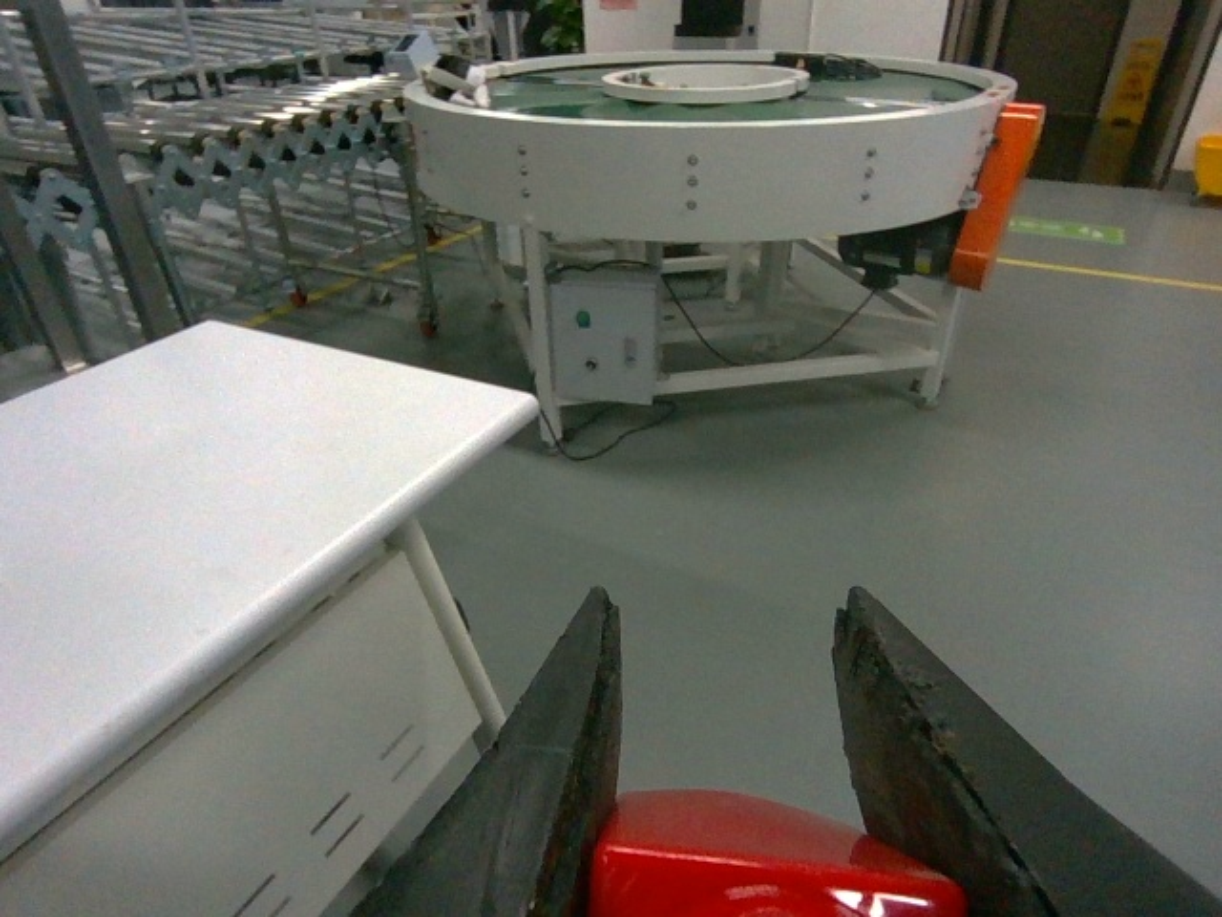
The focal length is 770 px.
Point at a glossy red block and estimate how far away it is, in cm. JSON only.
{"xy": [774, 866], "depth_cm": 6.4}
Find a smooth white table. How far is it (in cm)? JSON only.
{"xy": [174, 497], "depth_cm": 61.5}
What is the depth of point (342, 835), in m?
0.771
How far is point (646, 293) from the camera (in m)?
1.808
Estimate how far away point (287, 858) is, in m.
0.719
